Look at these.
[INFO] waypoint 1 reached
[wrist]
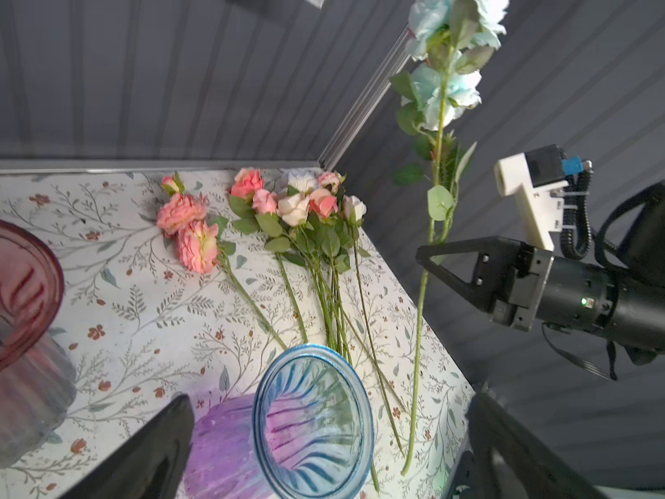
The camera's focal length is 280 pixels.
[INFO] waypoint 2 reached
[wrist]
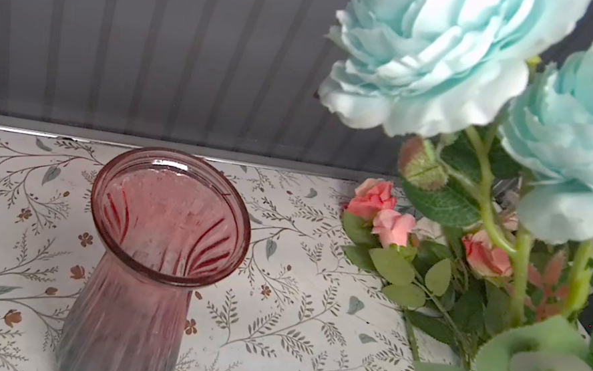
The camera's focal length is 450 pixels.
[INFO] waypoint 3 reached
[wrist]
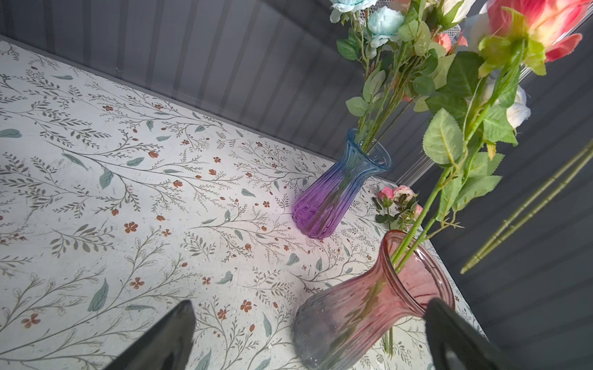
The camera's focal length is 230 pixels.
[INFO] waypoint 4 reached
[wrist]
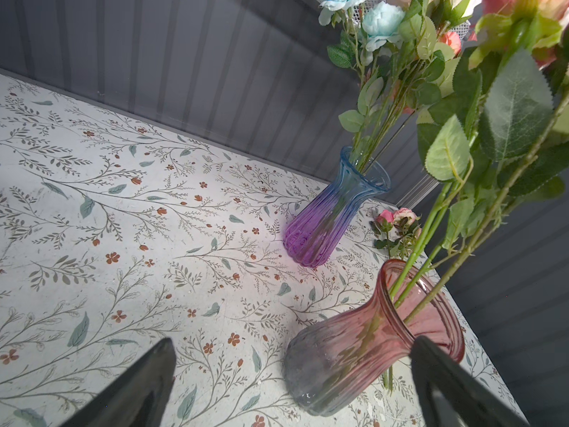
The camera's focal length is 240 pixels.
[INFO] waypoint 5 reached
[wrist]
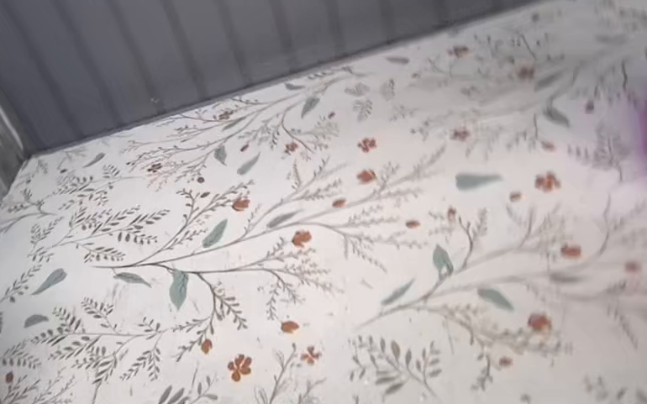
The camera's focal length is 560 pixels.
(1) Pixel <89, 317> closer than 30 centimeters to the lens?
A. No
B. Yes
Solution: A
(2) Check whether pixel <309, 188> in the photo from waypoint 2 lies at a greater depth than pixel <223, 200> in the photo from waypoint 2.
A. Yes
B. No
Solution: A
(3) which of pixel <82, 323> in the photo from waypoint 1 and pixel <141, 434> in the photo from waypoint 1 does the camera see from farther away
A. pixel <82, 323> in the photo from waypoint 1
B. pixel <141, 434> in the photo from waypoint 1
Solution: A
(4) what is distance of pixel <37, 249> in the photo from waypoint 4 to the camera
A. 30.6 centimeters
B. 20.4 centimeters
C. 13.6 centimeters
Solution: A
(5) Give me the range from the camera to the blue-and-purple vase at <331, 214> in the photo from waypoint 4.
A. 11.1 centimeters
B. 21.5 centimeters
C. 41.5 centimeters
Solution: C
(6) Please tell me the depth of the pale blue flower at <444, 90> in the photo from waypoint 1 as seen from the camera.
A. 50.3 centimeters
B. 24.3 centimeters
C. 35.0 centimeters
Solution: B
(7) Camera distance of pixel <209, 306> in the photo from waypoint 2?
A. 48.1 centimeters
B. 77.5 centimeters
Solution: A
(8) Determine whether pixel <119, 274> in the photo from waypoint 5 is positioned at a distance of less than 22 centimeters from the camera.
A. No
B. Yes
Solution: A
